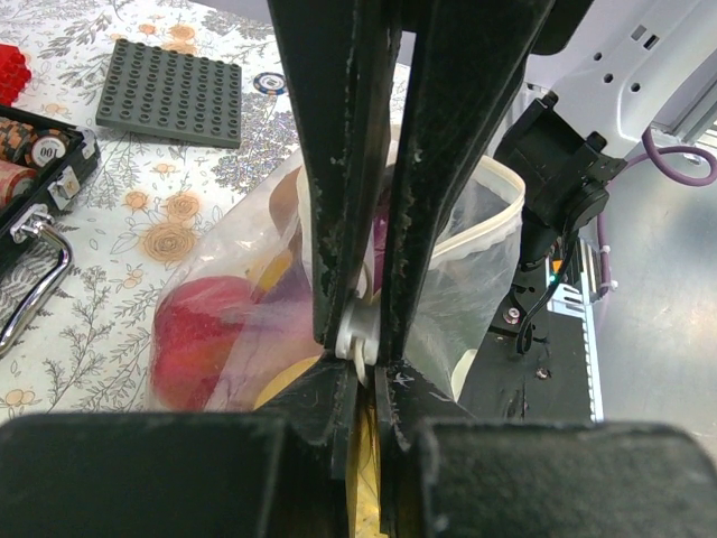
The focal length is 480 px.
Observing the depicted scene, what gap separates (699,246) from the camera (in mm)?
521

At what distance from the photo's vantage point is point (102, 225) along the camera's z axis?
0.404 metres

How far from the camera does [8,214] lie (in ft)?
1.145

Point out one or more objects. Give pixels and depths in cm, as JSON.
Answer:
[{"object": "red fruit", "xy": [194, 335], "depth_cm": 21.5}]

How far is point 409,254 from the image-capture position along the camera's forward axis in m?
0.087

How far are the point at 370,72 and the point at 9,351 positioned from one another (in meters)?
0.363

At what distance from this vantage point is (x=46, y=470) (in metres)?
0.032

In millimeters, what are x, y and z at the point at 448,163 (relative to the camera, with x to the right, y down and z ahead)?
(14, -17, 76)

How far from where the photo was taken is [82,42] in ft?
1.774

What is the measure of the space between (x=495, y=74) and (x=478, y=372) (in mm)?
340

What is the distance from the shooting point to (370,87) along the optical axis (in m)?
0.072

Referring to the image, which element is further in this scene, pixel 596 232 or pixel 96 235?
pixel 596 232

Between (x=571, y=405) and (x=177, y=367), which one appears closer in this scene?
(x=177, y=367)

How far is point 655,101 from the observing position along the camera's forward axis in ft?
1.013

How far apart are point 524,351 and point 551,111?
190mm

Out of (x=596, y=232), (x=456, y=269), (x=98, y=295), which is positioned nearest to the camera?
(x=456, y=269)

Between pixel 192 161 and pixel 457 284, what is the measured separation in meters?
0.375

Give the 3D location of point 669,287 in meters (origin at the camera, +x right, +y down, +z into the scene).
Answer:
(0.316, 0.019, 0.475)
